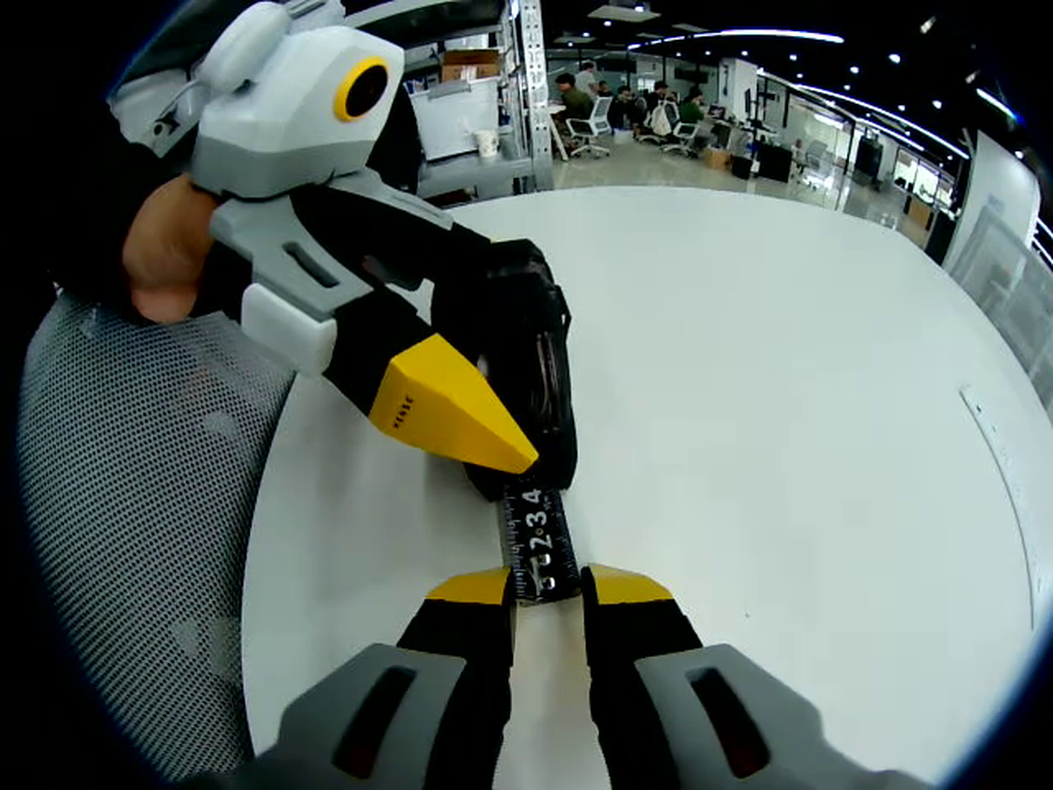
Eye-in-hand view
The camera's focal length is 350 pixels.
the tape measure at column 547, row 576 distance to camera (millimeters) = 108
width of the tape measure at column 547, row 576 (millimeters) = 23
